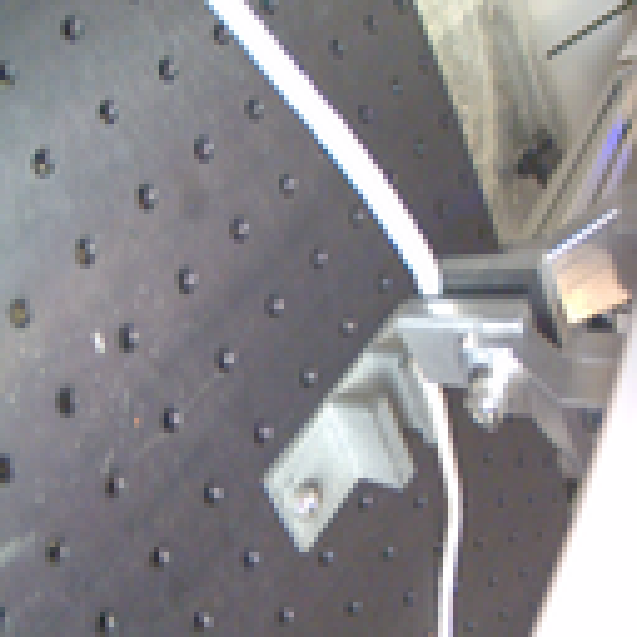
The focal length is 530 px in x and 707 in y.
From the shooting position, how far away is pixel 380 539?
0.22 metres

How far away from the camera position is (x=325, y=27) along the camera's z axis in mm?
211

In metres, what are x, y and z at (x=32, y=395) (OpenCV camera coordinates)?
(-0.084, 0.016, 0.142)

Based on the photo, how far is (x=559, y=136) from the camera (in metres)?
0.61

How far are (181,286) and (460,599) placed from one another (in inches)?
7.51

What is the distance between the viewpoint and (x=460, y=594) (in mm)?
259

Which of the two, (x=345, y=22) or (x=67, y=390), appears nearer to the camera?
(x=67, y=390)

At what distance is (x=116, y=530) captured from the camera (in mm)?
157

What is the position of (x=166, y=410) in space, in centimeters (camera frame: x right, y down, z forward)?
(-4.9, 2.2, 16.8)

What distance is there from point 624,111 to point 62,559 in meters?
0.52

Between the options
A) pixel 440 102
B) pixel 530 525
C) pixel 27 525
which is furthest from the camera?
pixel 530 525

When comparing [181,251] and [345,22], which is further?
[345,22]

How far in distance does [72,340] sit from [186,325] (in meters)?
0.04

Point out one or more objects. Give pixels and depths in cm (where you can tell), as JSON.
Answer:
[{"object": "fixture", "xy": [355, 455], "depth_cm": 20.9}, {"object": "cable", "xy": [355, 156]}]

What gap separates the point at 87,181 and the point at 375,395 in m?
0.12

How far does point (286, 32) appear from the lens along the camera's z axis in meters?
0.20

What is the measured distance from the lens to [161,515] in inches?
6.53

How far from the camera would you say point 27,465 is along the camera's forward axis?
0.14m
